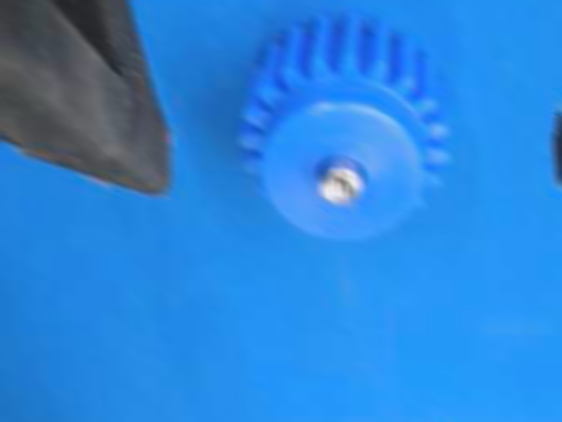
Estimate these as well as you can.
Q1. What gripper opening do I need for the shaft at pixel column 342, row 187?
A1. 1.3 centimeters

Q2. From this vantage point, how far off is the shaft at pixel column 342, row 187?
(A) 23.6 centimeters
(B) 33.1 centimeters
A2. B

